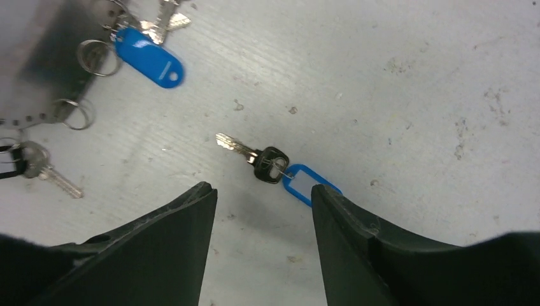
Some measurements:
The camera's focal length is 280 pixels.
Going by the image alone, is the blue tag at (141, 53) on the right or the left of the key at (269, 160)?
=> left
Will the fingertips stop short of the perforated metal plate at (46, 25) if the gripper is pushed forward 200 millimeters?
=> nope
Does moving the gripper forward 54 millimeters result in the fingertips passing the blue tag?
=> nope
